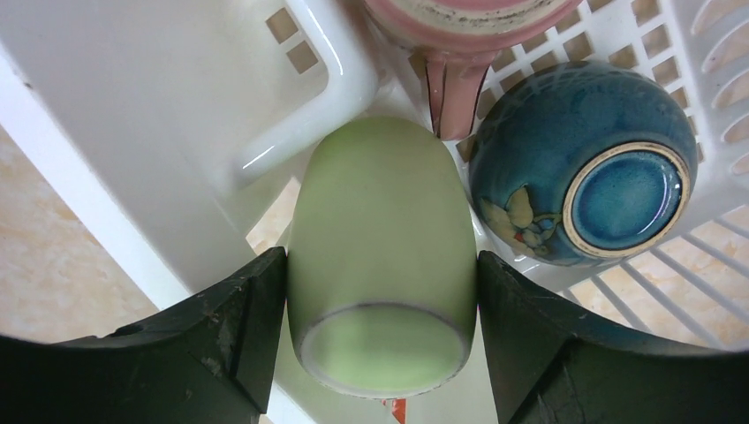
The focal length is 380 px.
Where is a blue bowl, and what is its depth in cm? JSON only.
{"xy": [584, 161], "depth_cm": 17.8}
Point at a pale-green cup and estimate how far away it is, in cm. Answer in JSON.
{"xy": [383, 245], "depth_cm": 12.3}
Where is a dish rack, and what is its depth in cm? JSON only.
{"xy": [170, 152], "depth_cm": 13.6}
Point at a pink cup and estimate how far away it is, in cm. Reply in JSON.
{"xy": [458, 30], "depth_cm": 10.8}
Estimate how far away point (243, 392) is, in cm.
9.9
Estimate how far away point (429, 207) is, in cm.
13.7
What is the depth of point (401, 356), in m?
0.121
